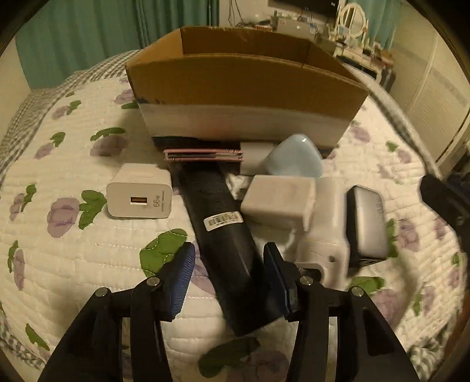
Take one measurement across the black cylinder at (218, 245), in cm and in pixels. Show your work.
Actual size ~ 3.8 cm
Edges: (200, 253), (250, 234)
Apparent size = sqrt((250 - 200)**2 + (253 - 234)**2) = 53 px
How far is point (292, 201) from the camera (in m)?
0.130
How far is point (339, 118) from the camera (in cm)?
13.9
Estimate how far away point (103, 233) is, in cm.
10.9
